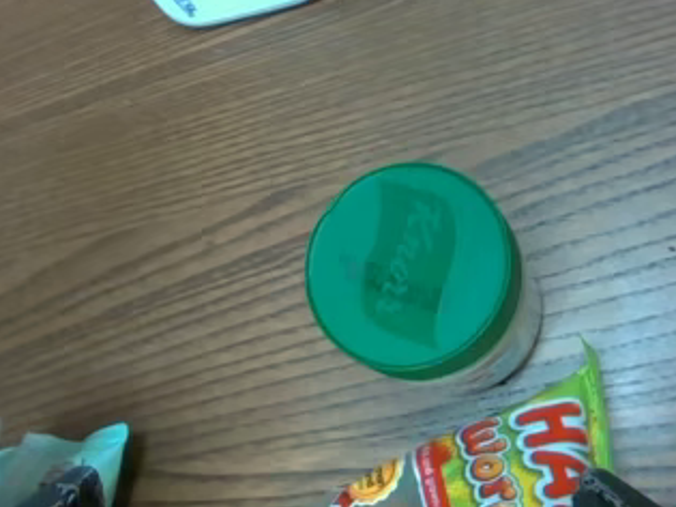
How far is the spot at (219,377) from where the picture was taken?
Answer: It's roughly 12.6in from the lens.
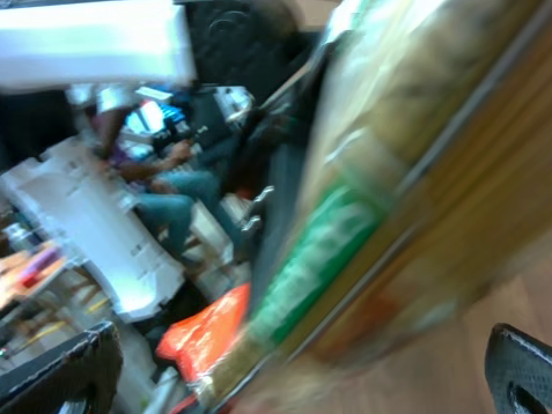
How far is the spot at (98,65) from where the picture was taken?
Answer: It's roughly 11.0in from the lens.
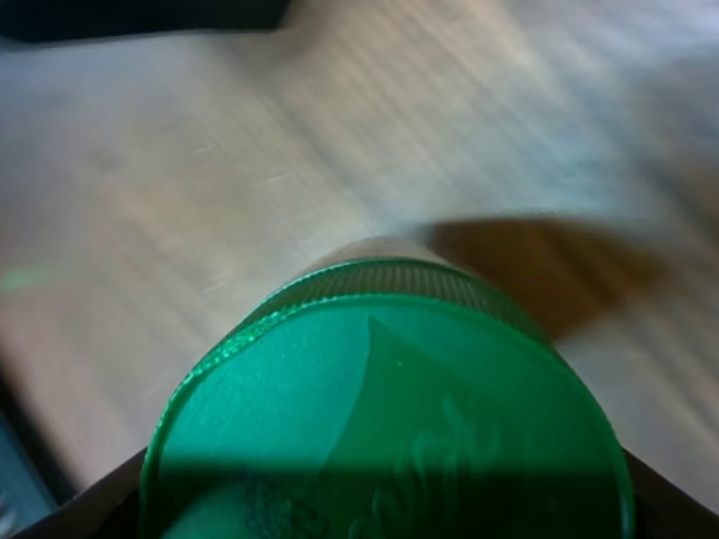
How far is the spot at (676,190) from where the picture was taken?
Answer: It's roughly 4.9in from the lens.
